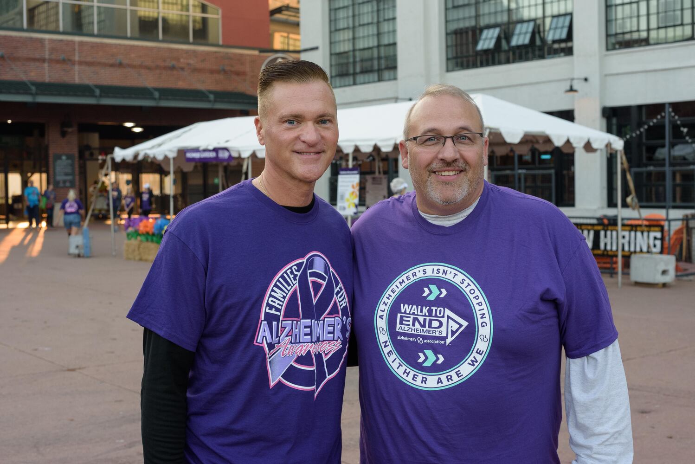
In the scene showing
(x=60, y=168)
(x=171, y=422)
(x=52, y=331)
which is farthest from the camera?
(x=60, y=168)

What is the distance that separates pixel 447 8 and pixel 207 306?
2475 centimetres

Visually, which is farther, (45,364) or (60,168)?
(60,168)

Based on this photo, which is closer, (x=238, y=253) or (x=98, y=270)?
(x=238, y=253)

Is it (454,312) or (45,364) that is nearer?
(454,312)

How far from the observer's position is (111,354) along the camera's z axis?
26.9 ft

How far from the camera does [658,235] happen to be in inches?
552

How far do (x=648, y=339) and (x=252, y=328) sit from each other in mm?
7493

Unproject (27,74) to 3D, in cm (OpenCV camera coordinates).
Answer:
(-1277, -629, 3072)

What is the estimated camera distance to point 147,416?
2250 mm

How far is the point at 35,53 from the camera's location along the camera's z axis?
30.9 m

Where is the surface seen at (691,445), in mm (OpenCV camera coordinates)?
(2317, 1434, 5176)

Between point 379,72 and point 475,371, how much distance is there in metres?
25.7

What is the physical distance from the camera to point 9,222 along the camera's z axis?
110 feet

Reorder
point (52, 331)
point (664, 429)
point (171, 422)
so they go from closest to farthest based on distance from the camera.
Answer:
1. point (171, 422)
2. point (664, 429)
3. point (52, 331)

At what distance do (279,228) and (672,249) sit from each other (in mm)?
15476

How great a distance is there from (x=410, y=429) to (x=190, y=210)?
97 centimetres

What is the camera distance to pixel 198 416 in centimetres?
232

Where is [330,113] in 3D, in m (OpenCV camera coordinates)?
(-0.05, -0.38, 2.49)

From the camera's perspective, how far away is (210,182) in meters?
39.3

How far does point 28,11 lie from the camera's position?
3120 centimetres

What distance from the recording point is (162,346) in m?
2.23

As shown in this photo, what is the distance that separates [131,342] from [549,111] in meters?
16.9
